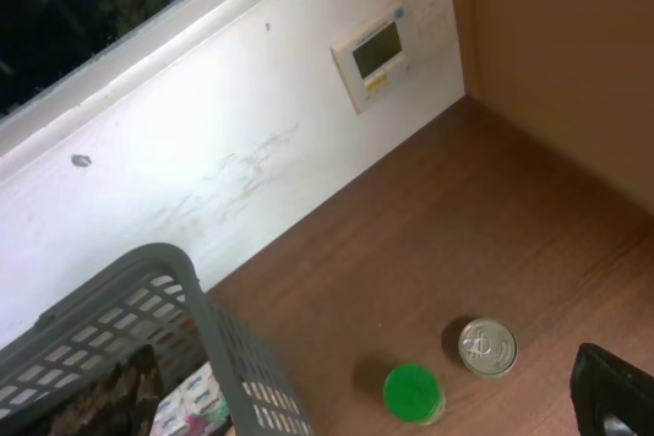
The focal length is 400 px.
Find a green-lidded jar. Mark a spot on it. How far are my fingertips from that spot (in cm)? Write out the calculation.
Where the fingertips would meet: pixel (367, 364), depth ≈ 9.5 cm
Green-lidded jar: pixel (414, 397), depth ≈ 47.1 cm
Ahead = object depth - fingertip depth = 47.1 - 9.5 = 37.6 cm
Right of the fingertips ≈ 5.5 cm
Down from the fingertips ≈ 17.7 cm
Distance = √(ahead² + right² + down²) = √(37.6² + 5.5² + 17.7²) = 41.9 cm
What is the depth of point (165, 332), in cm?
53.1
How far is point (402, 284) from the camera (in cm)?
63.4
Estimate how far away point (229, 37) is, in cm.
47.2
